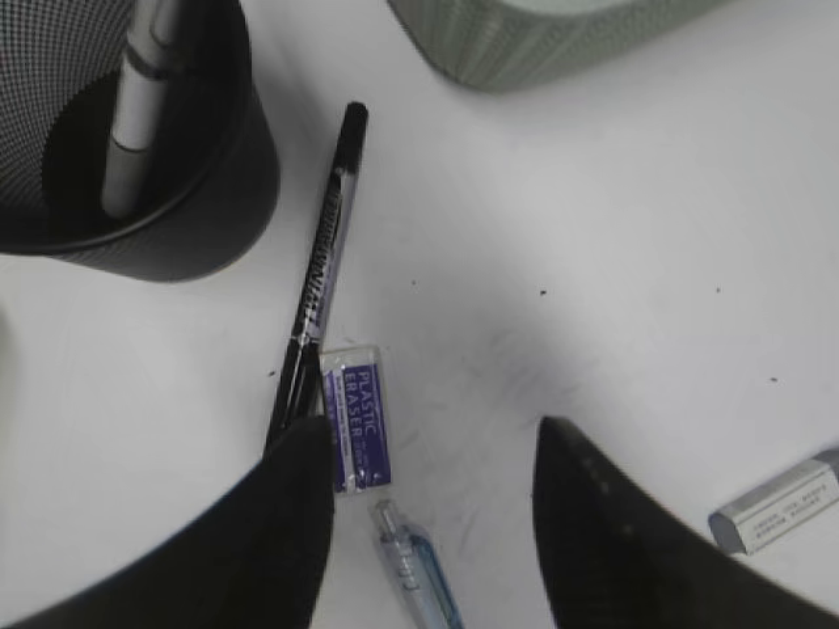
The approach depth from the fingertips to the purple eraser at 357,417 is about 9.5 centimeters.
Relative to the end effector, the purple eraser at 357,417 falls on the left.
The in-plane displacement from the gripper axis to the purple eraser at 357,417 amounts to 2.5 centimeters left and 4.7 centimeters down.
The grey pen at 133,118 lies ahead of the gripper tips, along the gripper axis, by 6.9 centimeters.
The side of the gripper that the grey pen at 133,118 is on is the left.
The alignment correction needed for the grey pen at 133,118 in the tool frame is 7.6 centimeters left and 5.7 centimeters up.
